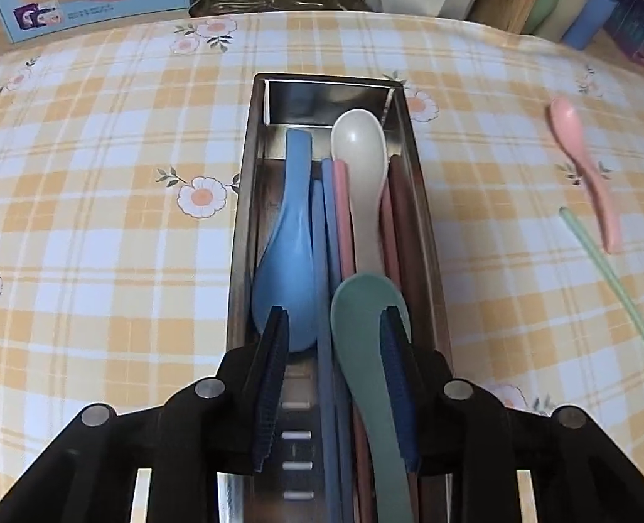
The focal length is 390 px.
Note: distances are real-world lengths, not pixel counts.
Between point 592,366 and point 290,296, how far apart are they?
199mm

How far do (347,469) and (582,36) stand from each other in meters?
0.601

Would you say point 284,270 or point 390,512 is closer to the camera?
point 390,512

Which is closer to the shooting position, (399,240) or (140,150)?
(399,240)

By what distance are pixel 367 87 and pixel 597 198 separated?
0.211m

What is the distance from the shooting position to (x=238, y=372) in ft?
0.310

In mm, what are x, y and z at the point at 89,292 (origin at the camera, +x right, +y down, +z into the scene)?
(-134, 21, 194)

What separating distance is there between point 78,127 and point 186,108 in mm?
91

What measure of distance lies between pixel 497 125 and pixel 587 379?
0.210 meters

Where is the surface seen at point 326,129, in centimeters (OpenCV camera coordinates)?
(0.3, -9.1, 25.6)

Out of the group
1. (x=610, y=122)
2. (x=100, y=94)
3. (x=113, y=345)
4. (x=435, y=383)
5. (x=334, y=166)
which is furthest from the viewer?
(x=610, y=122)

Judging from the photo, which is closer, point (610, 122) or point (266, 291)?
point (266, 291)

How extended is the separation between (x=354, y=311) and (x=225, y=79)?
0.211 m

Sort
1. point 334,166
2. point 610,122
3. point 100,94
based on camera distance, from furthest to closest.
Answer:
point 610,122
point 100,94
point 334,166

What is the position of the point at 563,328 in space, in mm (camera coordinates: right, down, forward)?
(154, 47, 212)

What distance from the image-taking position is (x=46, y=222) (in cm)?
20.8

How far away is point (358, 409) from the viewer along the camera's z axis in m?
0.179

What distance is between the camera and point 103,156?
23.3cm

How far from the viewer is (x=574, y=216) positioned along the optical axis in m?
0.245

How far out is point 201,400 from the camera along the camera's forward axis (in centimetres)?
7.9

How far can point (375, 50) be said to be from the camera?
11.97 inches

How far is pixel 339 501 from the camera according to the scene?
16.5 cm

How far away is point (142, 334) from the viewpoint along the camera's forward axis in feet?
0.620
